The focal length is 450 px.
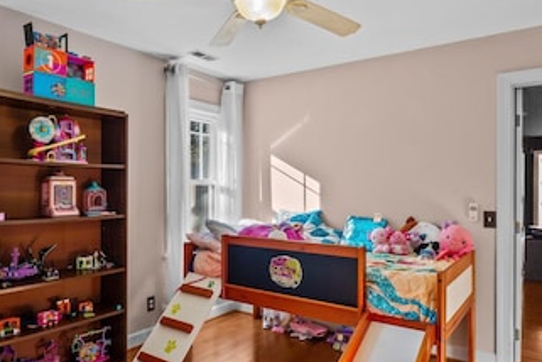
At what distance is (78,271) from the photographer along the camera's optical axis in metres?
2.89

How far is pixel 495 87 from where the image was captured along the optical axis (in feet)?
11.3

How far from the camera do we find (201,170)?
4.50 m

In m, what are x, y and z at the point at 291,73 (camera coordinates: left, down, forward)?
(-0.17, -1.05, 4.47)

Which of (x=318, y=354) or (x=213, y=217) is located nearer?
(x=318, y=354)

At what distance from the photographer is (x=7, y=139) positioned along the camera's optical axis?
2.67m

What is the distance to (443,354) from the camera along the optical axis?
2505mm

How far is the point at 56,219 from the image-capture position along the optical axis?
2.69 meters

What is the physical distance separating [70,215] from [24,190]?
33 cm

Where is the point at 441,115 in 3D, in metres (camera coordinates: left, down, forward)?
(-1.32, -0.50, 3.65)

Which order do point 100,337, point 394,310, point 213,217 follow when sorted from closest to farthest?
point 394,310 → point 100,337 → point 213,217

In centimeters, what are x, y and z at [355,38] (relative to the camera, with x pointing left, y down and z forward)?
(-61, -106, 345)

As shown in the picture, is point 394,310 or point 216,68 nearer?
point 394,310

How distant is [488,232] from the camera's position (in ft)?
11.1

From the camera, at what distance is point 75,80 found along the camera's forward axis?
110 inches

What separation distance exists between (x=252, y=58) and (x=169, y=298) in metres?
2.22

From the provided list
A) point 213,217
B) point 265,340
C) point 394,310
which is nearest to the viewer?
point 394,310

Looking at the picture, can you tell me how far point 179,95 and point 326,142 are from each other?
1.43 meters

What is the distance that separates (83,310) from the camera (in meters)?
2.93

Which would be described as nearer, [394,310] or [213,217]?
[394,310]

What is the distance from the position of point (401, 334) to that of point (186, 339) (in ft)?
4.67

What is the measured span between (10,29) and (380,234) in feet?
9.67

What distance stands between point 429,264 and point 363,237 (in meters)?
1.00
